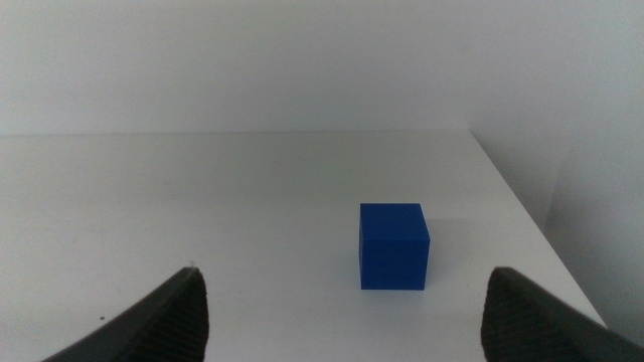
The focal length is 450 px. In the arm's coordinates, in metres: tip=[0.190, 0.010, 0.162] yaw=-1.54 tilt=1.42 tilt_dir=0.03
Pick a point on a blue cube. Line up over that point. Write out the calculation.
Blue cube: at (392, 246)
Spot straight below the gripper: below the picture
Error right in the picture ≈ 0.046 m
Error up in the picture ≈ 0.180 m
Picture right, in the arm's axes = (cos(yaw), sin(yaw)) = (cos(-1.54), sin(-1.54)) = (0.031, -1.000)
Picture up, in the arm's axes = (-sin(yaw), cos(yaw)) = (1.000, 0.031)
Move = error right × picture right + error up × picture up = 0.046 × (0.031, -1.000) + 0.180 × (1.000, 0.031) = (0.181, -0.040) m
Goal = tip + move = (0.190, 0.010) + (0.181, -0.040) = (0.371, -0.030) m
Length of the move = √(0.181² + (-0.040)²) = 0.185 m
Already lined up (within 0.02 m)? 0.185 ≥ 0.02, so no
